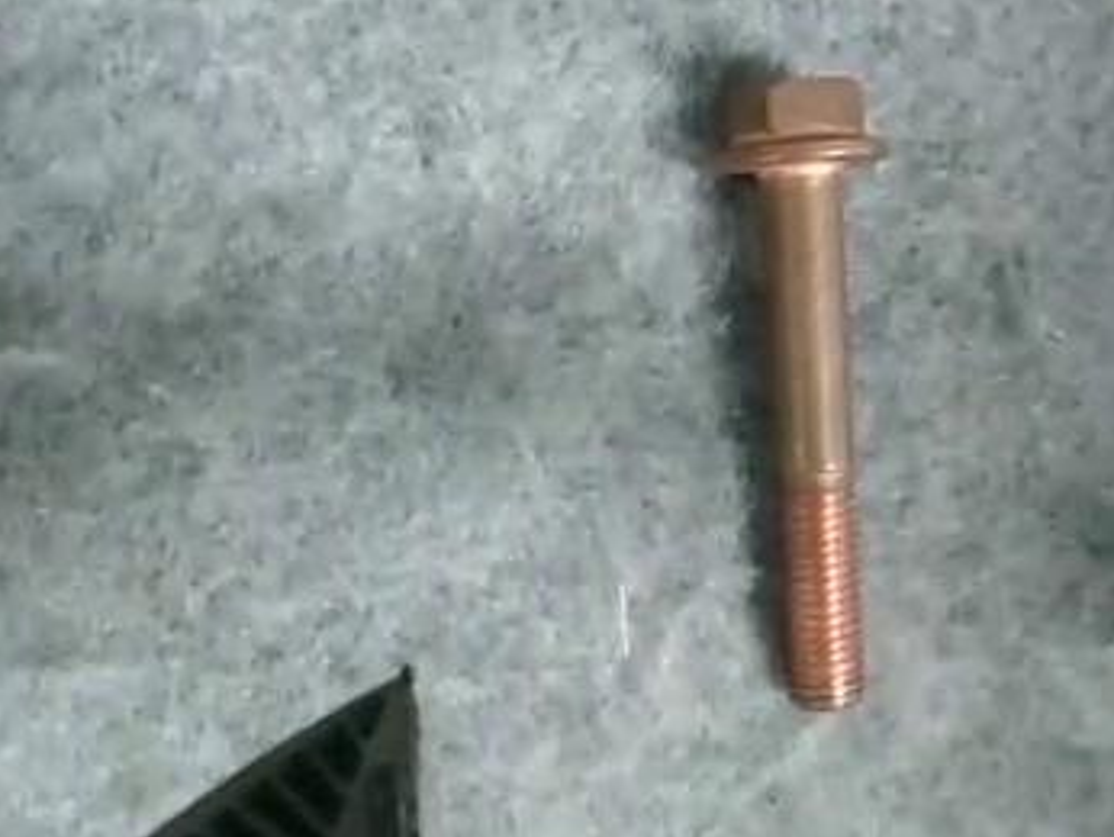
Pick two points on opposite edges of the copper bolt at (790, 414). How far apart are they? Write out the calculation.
Physical span ≈ 6.7 cm
Opposite edges: (781, 627), (805, 74)
Span in pixels = sqrt((805 - 781)^2 + (627 - 74)^2) = 554 px
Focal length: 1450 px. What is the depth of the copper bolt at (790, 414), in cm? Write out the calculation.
Distance from the camera = focal length * physical span / span in pixels = 1450 * 6.7 / 554 = 17.5 cm
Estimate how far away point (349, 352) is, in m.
0.173
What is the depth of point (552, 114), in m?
0.174
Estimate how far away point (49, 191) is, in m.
0.167
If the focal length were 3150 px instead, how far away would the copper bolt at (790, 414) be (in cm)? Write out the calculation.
Distance from the camera = focal length * physical span / span in pixels = 3150 * 6.7 / 554 = 38.1 cm
